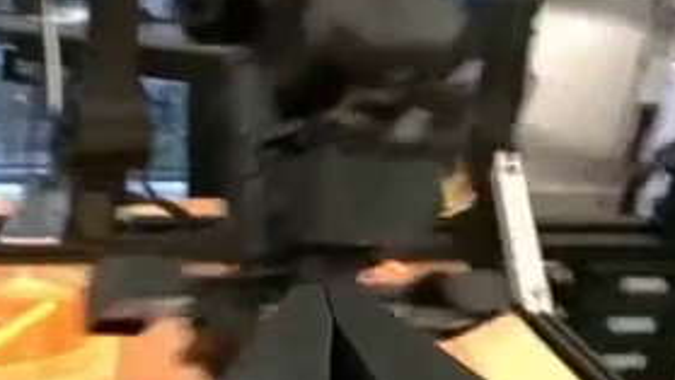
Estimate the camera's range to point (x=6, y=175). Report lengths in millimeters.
3161 millimeters.
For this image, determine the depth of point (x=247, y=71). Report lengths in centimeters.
35.9 centimeters.
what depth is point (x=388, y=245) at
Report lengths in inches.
12.0 inches.
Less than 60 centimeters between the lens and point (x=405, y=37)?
Yes.
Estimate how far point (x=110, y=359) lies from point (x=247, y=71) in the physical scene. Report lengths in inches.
10.9 inches.
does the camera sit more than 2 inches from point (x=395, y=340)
Yes.
